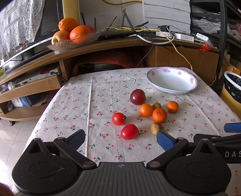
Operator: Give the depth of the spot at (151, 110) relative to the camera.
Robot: ~0.252 meters
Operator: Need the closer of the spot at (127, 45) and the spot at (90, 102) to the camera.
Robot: the spot at (90, 102)
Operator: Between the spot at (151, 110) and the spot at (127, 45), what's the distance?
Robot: ~0.305 meters
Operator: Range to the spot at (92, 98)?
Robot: ~0.332 meters
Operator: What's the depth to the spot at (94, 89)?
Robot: ~0.370 meters
